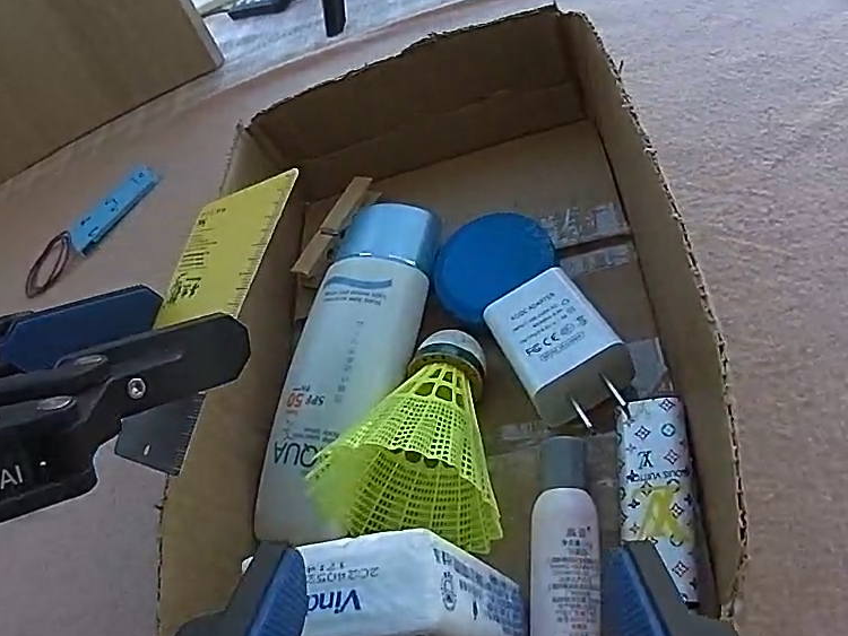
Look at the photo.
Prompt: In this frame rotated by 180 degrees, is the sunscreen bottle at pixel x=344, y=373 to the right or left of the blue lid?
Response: right

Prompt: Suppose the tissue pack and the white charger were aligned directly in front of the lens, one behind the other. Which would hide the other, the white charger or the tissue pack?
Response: the tissue pack

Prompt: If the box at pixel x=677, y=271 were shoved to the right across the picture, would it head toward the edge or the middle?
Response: the edge

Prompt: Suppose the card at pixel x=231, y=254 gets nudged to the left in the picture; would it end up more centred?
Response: no

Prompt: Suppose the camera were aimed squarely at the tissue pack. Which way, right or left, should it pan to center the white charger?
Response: right

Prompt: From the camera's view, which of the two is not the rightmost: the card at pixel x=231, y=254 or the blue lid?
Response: the card

